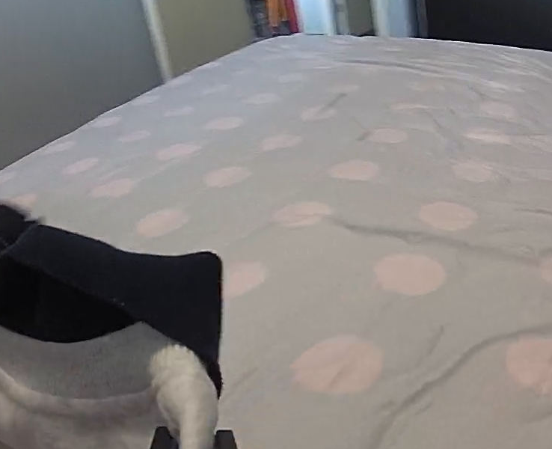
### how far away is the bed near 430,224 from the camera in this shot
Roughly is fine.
About 62 centimeters

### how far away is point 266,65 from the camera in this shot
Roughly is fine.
About 132 centimeters

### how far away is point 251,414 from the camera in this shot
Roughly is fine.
About 41 centimeters

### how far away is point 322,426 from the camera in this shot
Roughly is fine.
About 40 centimeters

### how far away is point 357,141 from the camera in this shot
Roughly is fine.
About 85 centimeters

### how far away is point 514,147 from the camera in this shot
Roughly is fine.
About 79 centimeters

